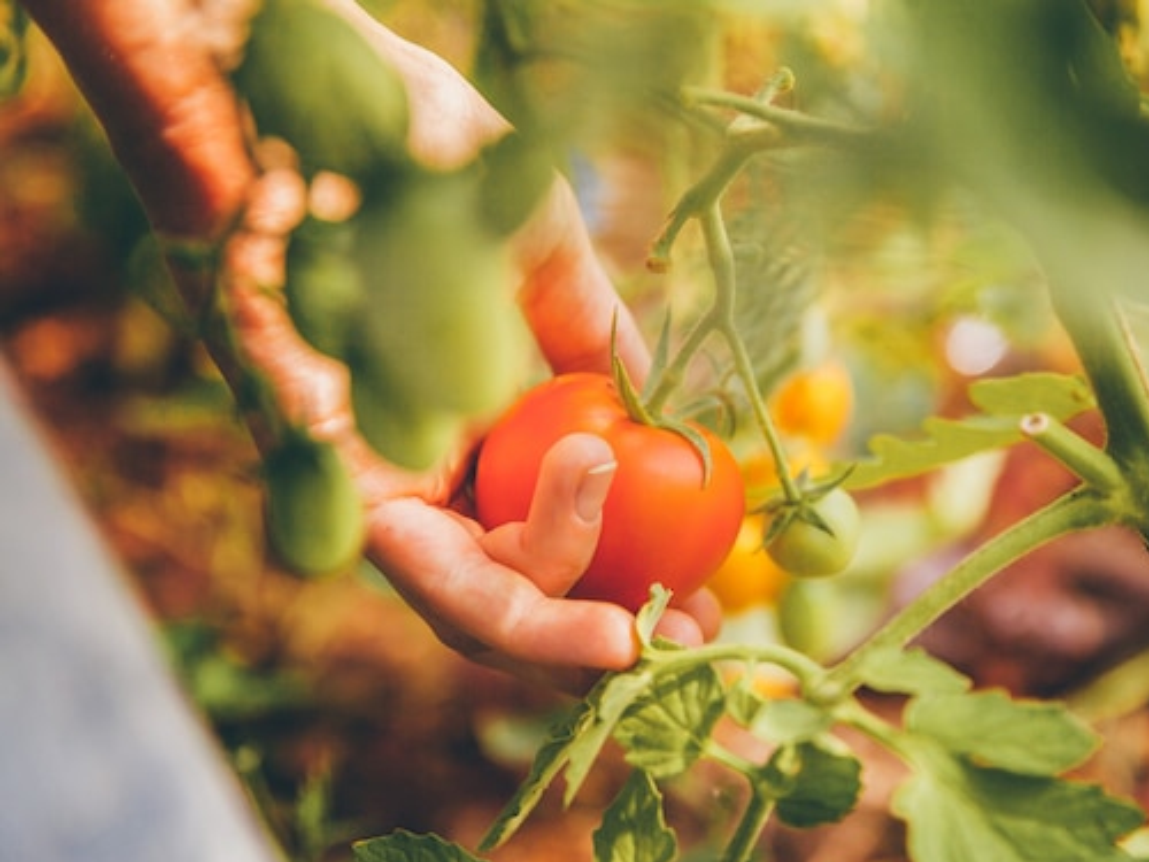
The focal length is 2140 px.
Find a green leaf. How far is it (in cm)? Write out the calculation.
Position in the image: (973, 428)
Edges: (844, 481), (1083, 380)
Span in pixels = sqrt((1083 - 844)^2 + (481 - 380)^2) = 259 px
Actual span: about 6.8 cm
Distance from the camera = focal length * actual span / span in pixels = 2140 * 6.8 / 259 = 56.2 cm
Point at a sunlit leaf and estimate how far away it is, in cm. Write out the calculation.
Position in the image: (1003, 732)
Edges: (906, 711), (1092, 748)
Span in pixels = sqrt((1092 - 906)^2 + (748 - 711)^2) = 190 px
Actual span: about 4.5 cm
Distance from the camera = focal length * actual span / span in pixels = 2140 * 4.5 / 190 = 50.7 cm
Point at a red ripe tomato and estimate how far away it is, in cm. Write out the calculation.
Position in the image: (637, 497)
Edges: (499, 421), (727, 552)
Span in pixels = sqrt((727 - 499)^2 + (552 - 421)^2) = 263 px
Actual span: about 6.4 cm
Distance from the camera = focal length * actual span / span in pixels = 2140 * 6.4 / 263 = 52.1 cm
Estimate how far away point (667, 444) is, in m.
0.52
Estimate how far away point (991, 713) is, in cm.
51.3
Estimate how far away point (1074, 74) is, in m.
0.32
